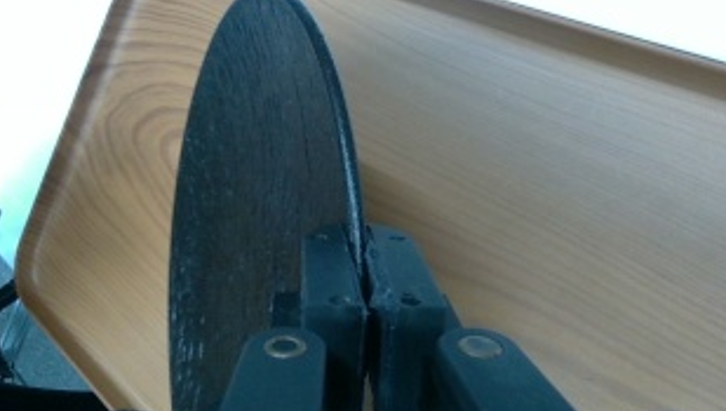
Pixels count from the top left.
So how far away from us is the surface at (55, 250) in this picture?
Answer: 321 mm
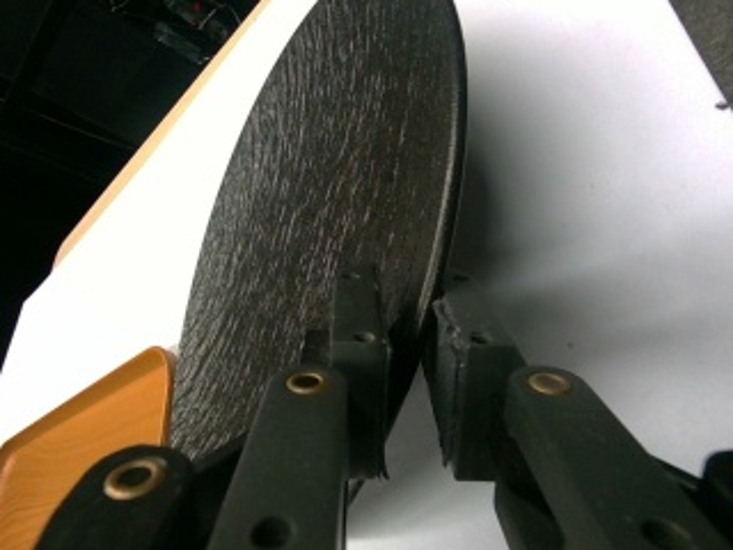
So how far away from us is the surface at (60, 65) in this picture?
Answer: 1246 mm
